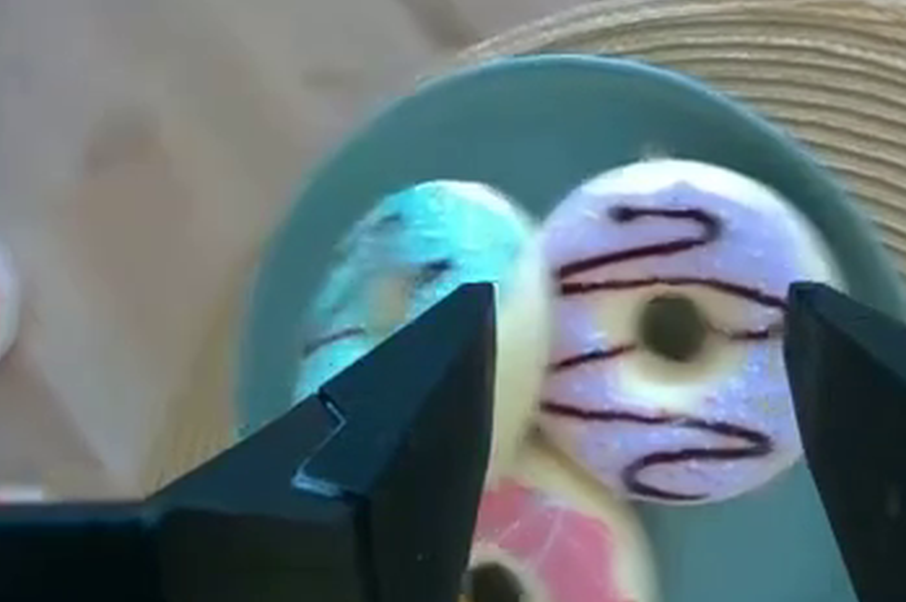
I need the approach-axis distance from the fingertips to the white-purple donut seen at (658,346). Give it in inches.

3.3

Tell me the sideways offset of the teal donut seen at (401,284) relative to the end effector. Give it in inches.

2.1 left

You're trying to reach the pink donut seen at (517,592). Move left or right?

left

